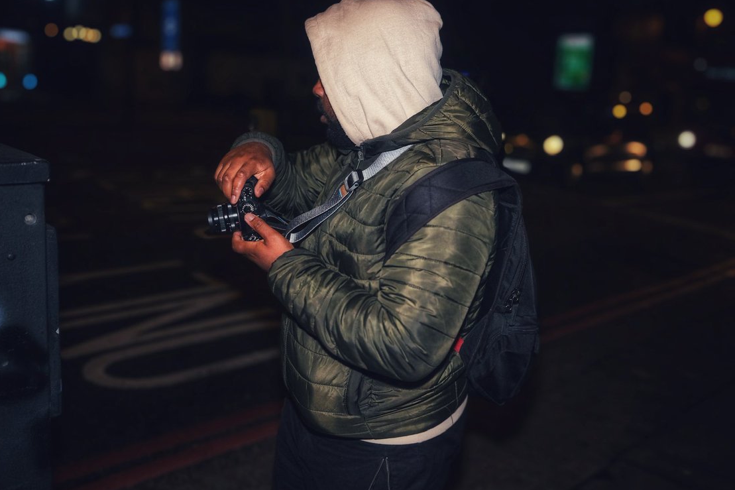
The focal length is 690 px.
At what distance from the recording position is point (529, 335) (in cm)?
196

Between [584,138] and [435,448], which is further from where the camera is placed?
[584,138]

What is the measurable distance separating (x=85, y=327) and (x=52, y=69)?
3959 centimetres

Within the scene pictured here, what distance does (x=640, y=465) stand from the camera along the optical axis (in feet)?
12.0

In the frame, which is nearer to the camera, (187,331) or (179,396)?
(179,396)

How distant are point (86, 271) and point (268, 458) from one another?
3809 mm

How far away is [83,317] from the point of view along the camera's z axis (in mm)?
5434

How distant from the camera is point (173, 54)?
32.4 meters

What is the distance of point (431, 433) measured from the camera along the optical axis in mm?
1890

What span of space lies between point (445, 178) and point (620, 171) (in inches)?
518

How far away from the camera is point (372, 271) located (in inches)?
67.0

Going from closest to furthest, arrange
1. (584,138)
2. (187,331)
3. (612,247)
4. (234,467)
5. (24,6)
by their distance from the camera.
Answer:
(234,467)
(187,331)
(612,247)
(584,138)
(24,6)

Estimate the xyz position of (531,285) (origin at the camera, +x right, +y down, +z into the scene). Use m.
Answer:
(0.47, 0.12, 1.98)

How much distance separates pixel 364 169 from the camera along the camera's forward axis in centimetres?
179

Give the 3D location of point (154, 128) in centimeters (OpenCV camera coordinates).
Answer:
(-739, -405, 2393)

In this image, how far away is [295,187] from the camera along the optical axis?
2.46m

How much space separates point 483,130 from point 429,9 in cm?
34

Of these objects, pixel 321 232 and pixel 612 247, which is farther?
pixel 612 247

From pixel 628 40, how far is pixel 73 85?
97.0ft

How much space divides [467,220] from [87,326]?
4399 mm

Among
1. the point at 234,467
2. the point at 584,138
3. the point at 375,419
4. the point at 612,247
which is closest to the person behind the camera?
the point at 375,419

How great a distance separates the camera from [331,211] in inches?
71.4

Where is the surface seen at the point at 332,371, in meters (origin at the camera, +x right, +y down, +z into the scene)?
(-0.09, 0.33, 1.78)
